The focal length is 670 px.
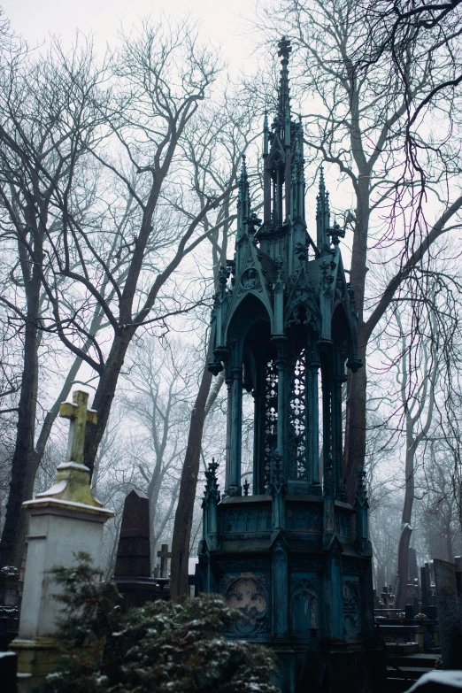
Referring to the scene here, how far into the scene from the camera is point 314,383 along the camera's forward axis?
891cm

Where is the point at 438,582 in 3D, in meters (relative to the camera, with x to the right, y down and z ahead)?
(2.57, 2.93, 8.34)

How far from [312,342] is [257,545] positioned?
9.02ft

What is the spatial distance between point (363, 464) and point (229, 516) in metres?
6.44

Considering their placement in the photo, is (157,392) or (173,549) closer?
(173,549)

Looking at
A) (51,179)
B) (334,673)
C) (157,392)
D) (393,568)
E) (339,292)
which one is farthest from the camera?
(393,568)

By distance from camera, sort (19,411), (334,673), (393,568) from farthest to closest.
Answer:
(393,568) > (19,411) > (334,673)

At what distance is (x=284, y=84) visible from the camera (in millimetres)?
10617

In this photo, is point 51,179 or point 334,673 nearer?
point 334,673

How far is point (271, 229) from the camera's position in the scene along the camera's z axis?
9898mm

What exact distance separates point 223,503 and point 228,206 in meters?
13.8

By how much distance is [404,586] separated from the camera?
26.7m

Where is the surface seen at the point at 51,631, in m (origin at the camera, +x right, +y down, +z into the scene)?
(-1.51, 2.41, 5.68)

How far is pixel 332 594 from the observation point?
7.65 meters

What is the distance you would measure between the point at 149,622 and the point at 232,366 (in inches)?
184

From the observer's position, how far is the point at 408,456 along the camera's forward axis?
2967 centimetres

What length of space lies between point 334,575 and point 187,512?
8.64 m

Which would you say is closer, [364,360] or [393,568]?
[364,360]

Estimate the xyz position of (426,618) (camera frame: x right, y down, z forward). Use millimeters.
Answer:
(5151, 7172, 17750)

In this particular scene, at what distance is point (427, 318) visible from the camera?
6.78 m

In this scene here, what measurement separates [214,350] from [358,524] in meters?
3.00

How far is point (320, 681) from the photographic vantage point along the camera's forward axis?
6410mm

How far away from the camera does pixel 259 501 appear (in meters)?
8.18
